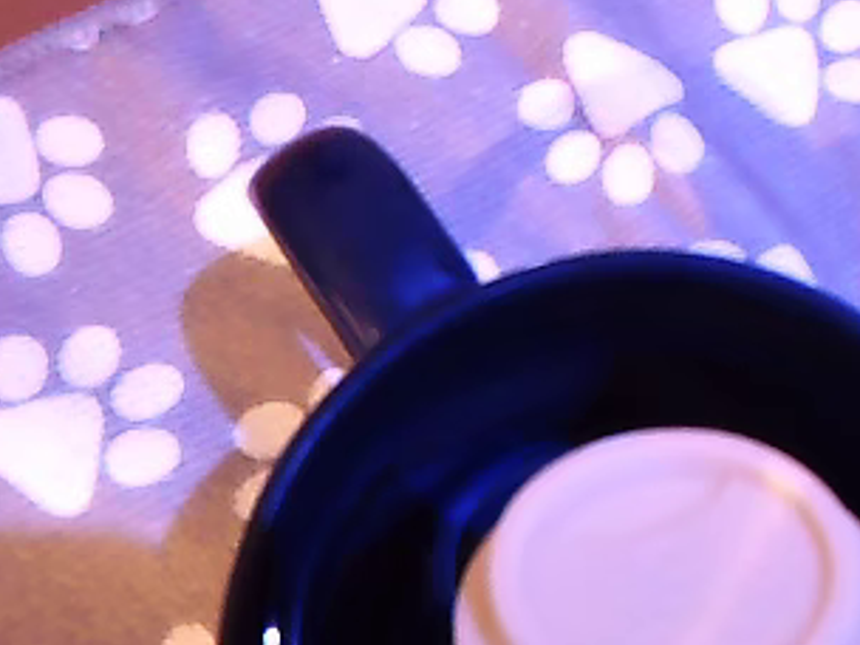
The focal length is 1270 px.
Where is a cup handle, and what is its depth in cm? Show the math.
Location: (346, 216)
Edges: (295, 271), (416, 192)
Size in pixels = √((416 - 295)² + (271 - 192)²) = 145 px
Physical size ≈ 1.6 cm
Distance = focal length · physical size / size in pixels = 1270 · 1.6 / 145 = 14.0 cm
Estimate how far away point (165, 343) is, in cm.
21.9
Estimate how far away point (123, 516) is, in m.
0.21
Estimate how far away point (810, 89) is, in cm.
24.2
